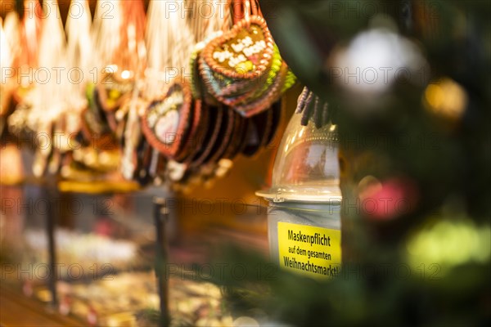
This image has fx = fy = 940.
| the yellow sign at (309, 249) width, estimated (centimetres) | 18.1 |
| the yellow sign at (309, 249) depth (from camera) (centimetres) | 254.0 |
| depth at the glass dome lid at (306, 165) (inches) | 99.6 |
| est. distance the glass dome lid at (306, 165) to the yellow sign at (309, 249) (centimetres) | 22.8 |
